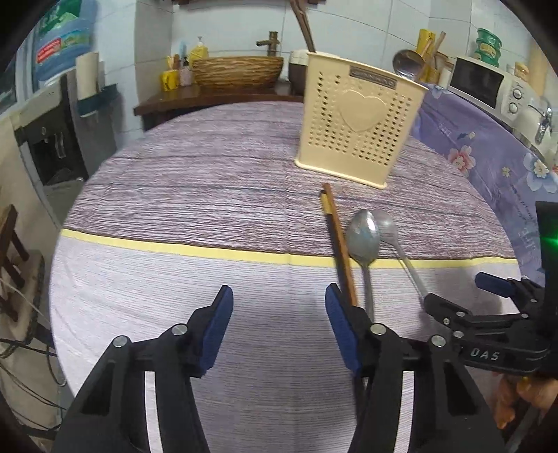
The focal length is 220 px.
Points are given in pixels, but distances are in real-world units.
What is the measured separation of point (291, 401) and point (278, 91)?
2.805 feet

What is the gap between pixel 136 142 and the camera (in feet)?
1.038

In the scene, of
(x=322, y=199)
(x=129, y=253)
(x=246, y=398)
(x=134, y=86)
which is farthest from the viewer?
(x=134, y=86)

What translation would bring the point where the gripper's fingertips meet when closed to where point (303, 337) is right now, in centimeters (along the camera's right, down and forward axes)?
(1.7, 3.6, 0.5)

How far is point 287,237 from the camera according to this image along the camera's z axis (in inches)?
7.68

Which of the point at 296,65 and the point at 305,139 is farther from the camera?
the point at 296,65

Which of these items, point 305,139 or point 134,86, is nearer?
point 305,139

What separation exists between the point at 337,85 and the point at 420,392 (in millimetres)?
259

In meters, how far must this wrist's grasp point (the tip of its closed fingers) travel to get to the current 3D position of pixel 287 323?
0.031

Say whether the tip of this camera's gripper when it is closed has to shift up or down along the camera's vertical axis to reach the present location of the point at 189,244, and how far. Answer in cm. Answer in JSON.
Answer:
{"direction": "up", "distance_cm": 2.6}

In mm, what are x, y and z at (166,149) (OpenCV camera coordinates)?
(-186, -139, 297)

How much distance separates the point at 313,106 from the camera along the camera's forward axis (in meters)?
0.214

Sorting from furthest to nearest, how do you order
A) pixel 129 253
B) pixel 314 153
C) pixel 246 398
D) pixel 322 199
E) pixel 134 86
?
pixel 134 86 → pixel 314 153 → pixel 322 199 → pixel 129 253 → pixel 246 398

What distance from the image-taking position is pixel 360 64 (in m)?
0.159

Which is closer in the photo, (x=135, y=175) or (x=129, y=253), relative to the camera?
(x=129, y=253)

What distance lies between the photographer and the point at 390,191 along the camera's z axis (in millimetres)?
268

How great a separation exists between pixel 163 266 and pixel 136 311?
0.152ft

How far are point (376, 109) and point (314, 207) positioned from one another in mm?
135

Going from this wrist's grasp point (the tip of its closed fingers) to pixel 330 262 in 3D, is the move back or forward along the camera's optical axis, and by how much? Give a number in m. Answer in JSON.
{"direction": "forward", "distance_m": 0.050}

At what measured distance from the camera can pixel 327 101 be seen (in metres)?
0.204

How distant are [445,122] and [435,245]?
0.851 metres

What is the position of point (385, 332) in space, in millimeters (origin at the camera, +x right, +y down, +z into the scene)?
(42, 40, 72)

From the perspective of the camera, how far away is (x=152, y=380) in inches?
3.90

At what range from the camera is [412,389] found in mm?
105

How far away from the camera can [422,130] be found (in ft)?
2.518

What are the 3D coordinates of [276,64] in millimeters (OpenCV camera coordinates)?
(-13, -643, 625)

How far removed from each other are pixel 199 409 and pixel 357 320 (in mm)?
111
